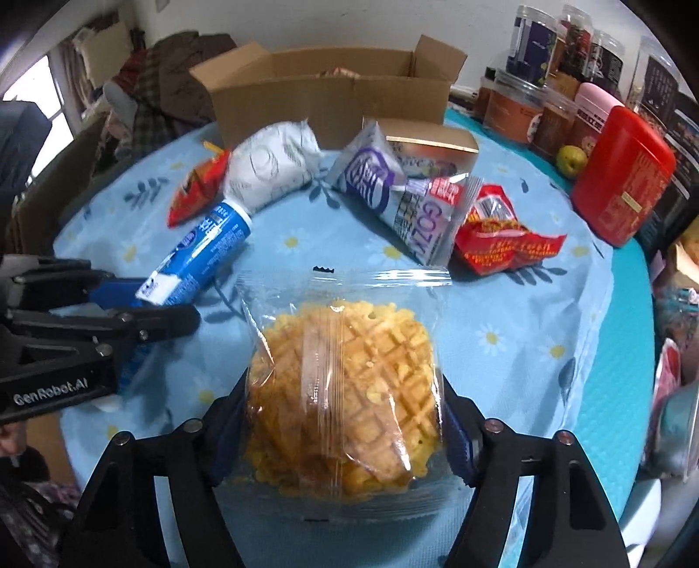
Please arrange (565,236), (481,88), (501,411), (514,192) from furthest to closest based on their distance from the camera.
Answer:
(481,88) → (514,192) → (565,236) → (501,411)

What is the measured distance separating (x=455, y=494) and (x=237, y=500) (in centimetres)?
9.6

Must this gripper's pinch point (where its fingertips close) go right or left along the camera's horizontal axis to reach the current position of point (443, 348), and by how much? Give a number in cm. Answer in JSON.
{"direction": "right", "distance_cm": 5.2}

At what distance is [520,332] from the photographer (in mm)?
138

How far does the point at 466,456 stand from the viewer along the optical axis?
6.3cm

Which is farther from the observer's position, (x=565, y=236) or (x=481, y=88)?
(x=481, y=88)

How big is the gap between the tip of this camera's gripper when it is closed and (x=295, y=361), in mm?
42

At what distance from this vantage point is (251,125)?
217mm

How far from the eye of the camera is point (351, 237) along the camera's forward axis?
178 mm

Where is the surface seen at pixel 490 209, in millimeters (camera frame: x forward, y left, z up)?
(177, -113, 68)

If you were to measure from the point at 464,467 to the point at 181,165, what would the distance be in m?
0.344

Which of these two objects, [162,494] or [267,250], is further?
[267,250]

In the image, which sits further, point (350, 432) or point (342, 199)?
point (342, 199)

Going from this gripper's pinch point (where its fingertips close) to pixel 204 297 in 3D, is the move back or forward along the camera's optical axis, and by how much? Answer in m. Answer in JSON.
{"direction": "forward", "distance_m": 0.022}

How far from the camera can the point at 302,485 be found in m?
0.073

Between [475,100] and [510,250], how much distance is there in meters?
0.426

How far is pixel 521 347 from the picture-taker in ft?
0.434

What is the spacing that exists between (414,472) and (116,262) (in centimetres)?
25.5

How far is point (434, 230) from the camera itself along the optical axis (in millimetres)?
151

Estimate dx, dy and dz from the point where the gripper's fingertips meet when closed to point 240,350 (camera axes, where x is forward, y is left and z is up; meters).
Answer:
(0.006, 0.058, 0.008)

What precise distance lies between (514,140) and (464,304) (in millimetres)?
304

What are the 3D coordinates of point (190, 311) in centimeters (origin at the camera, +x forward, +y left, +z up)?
(12.6, 8.2, -0.7)

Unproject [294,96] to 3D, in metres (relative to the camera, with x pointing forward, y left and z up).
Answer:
(0.189, 0.045, 0.181)

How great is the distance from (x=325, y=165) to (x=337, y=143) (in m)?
0.035

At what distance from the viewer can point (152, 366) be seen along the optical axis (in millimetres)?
127

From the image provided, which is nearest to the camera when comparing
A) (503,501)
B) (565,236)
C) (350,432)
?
(503,501)

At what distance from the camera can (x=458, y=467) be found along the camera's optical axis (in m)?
0.066
